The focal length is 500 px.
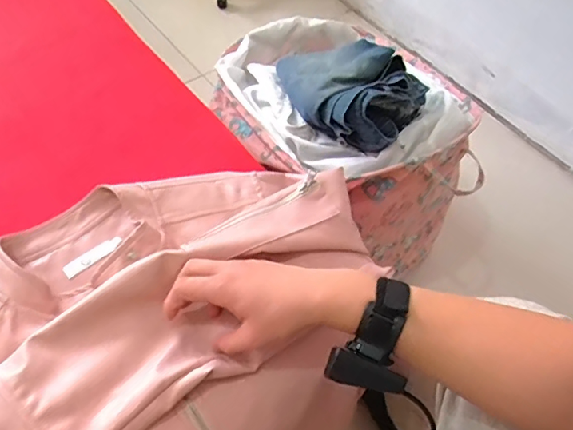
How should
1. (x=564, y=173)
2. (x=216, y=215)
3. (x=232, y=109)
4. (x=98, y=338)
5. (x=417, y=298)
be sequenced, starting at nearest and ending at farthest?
(x=417, y=298) < (x=98, y=338) < (x=216, y=215) < (x=232, y=109) < (x=564, y=173)

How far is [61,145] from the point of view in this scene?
0.680m

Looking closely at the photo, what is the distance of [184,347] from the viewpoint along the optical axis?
0.509m

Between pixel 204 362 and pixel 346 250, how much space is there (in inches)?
7.81

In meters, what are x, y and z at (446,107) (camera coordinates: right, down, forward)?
(0.269, -0.181, 0.821)

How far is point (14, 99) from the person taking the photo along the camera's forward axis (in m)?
0.718

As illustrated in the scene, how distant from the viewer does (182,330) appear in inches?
20.41

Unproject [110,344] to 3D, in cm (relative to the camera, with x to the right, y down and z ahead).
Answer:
(-17.3, 12.8, 49.8)

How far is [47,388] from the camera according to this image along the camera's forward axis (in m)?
0.457

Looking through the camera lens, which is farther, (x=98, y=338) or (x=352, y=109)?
(x=352, y=109)

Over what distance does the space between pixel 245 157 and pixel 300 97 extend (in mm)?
168

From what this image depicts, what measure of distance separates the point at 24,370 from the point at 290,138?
508 mm

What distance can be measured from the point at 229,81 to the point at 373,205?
353mm

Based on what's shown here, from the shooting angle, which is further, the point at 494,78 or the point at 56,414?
the point at 494,78

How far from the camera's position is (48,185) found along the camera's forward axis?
2.130 ft

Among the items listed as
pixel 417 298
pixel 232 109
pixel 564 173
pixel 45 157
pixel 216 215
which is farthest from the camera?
pixel 564 173

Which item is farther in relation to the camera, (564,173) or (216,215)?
(564,173)

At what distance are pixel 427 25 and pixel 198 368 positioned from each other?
133.6 centimetres

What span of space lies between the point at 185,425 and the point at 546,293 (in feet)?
3.970

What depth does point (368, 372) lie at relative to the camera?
17.38 inches

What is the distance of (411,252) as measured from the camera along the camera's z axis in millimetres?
1022

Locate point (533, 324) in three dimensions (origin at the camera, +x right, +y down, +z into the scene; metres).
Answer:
(0.200, 0.089, 0.392)

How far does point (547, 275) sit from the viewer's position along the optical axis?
53.46 inches
